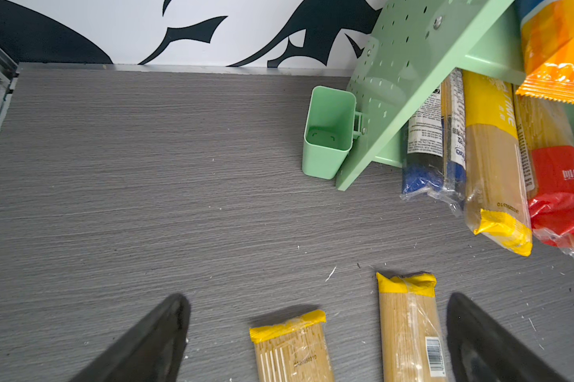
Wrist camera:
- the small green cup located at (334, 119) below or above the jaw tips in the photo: above
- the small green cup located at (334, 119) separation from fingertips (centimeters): 34.1
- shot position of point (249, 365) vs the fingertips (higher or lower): lower
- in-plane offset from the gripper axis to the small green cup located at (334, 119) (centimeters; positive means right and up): [3.7, -4.9]
